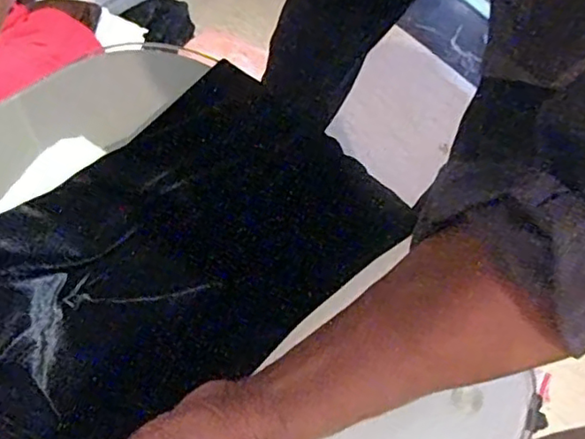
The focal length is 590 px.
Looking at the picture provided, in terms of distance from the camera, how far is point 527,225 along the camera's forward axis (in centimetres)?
29.4

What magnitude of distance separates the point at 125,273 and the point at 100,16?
0.587 m

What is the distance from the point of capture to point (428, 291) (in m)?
0.317

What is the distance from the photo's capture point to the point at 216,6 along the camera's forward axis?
129.0 centimetres

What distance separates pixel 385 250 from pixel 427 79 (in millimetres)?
859

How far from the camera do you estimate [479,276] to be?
0.988 feet

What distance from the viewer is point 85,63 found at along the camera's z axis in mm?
580

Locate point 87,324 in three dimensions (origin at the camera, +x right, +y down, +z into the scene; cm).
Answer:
(-16.5, 8.4, 45.5)

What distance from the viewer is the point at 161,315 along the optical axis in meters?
0.480

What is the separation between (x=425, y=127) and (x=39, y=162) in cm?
90.7

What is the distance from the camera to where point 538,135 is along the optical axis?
29.4 centimetres

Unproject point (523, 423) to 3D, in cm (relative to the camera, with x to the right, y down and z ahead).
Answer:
(17.7, 16.1, 49.1)

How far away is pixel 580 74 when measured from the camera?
28.3 cm

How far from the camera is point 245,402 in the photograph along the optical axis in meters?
0.336

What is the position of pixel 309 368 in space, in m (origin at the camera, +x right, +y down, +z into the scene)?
(0.008, 0.083, 0.333)
